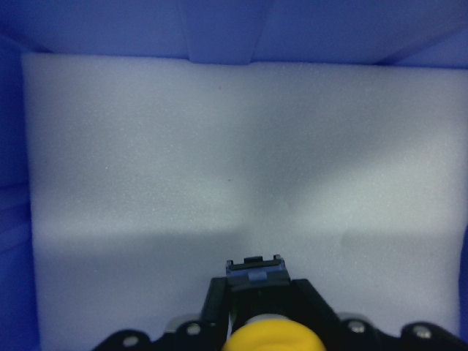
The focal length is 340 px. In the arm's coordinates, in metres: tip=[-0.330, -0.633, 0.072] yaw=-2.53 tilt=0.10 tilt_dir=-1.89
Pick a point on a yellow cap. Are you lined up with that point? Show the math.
Yellow cap: pixel (270, 334)
Spot straight below the gripper: (249, 268)
Gap right in the image ≈ -0.004 m
Gap up in the image ≈ 0.009 m (as if seen from straight overhead; perspective puts the point's pixel below the landing spot)
Image right, in the arm's axes = (cos(yaw), sin(yaw)) = (cos(-2.53), sin(-2.53)) = (-0.819, -0.574)
Image up, in the arm's axes = (-sin(yaw), cos(yaw)) = (0.574, -0.819)
Move = gap right × image right + gap up × image up = -0.004 × (-0.819, -0.574) + 0.009 × (0.574, -0.819) = (0.008, -0.005) m
Goal = tip + move = (-0.330, -0.633) + (0.008, -0.005) = (-0.322, -0.638) m
Distance to move = √(0.008² + (-0.005)²) = 0.009 m
Lined up (within 0.02 m)? 0.009 < 0.02, so yes
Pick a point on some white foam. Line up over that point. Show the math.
White foam: pixel (174, 167)
Spot straight below the gripper: (249, 268)
Gap right in the image ≈ -0.043 m
Gap up in the image ≈ 0.061 m
Image right, in the arm's axes = (cos(yaw), sin(yaw)) = (cos(-2.53), sin(-2.53)) = (-0.819, -0.574)
Image up, in the arm's axes = (-sin(yaw), cos(yaw)) = (0.574, -0.819)
Move = gap right × image right + gap up × image up = -0.043 × (-0.819, -0.574) + 0.061 × (0.574, -0.819) = (0.070, -0.025) m
Goal = tip + move = (-0.330, -0.633) + (0.070, -0.025) = (-0.260, -0.658) m
Distance to move = √(0.070² + (-0.025)²) = 0.074 m
Lined up before the move (within 0.02 m)? 0.074 ≥ 0.02, so no
